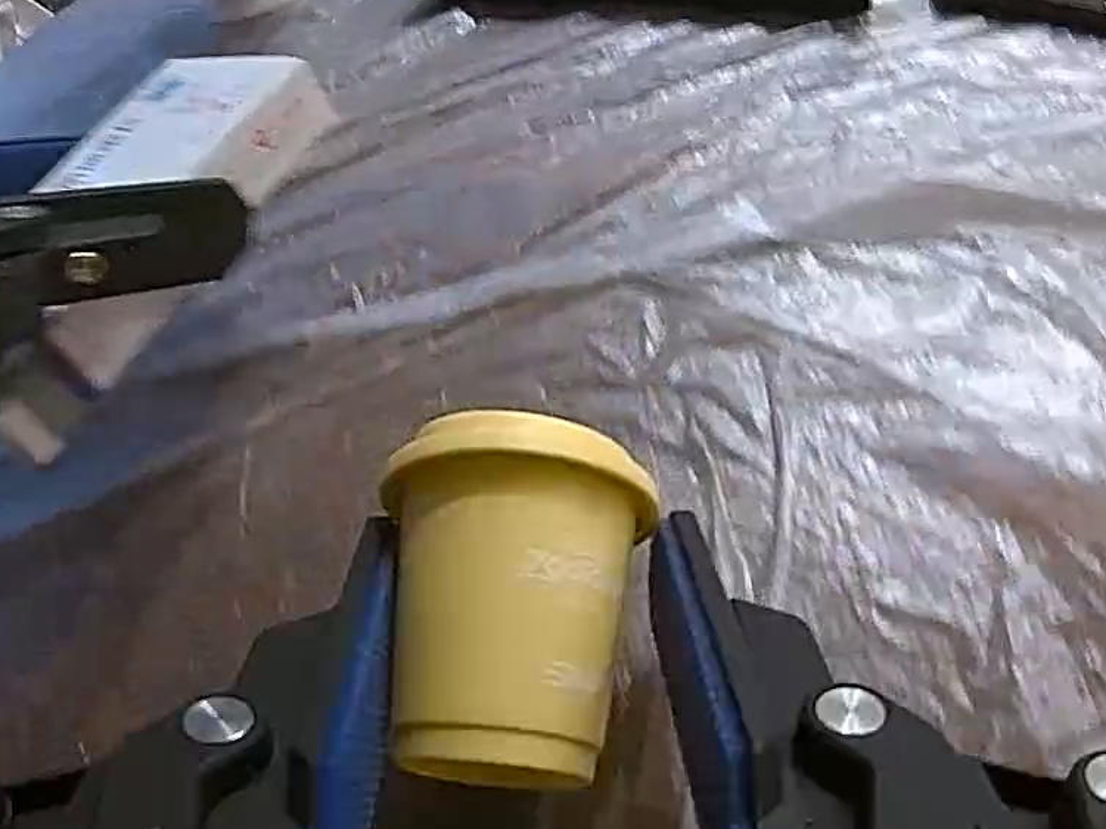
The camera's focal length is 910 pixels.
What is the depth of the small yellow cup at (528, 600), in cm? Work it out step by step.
Physical size ≈ 2.8 cm
Endpoints: (397, 586), (626, 612)
Size in the image = √((626 − 397)² + (612 − 586)²) = 230 px
Distance from the camera = focal length × physical size ÷ size in the image = 910 × 2.8 ÷ 230 = 11.1 cm
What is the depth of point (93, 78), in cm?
33.2
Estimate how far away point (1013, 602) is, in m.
0.12
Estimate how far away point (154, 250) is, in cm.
13.8
